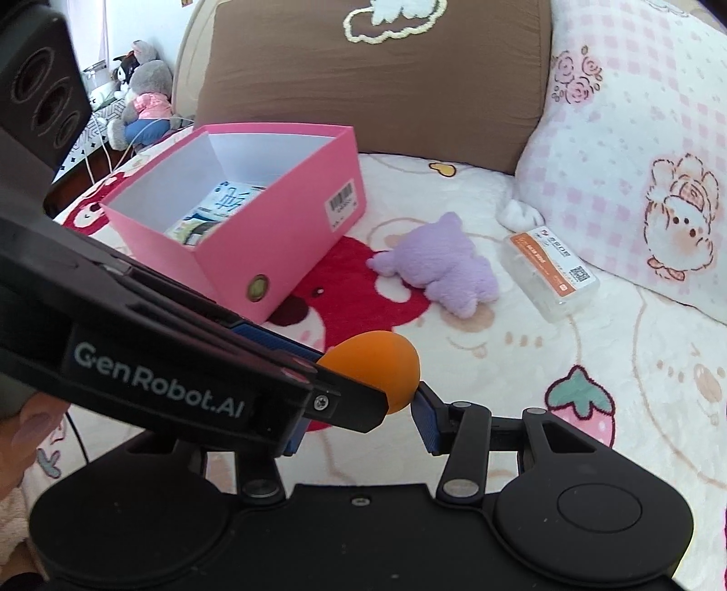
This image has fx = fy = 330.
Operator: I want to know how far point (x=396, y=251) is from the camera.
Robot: It's about 26.1 cm away.
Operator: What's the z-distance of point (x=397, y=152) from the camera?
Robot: It's roughly 38.1 cm from the lens.
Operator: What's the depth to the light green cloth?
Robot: The camera can't see the light green cloth from here.
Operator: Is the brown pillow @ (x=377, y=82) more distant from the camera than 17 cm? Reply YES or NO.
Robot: YES.
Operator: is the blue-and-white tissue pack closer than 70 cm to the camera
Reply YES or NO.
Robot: YES.
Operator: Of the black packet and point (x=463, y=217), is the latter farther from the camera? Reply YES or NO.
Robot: The camera can't see the black packet from here.
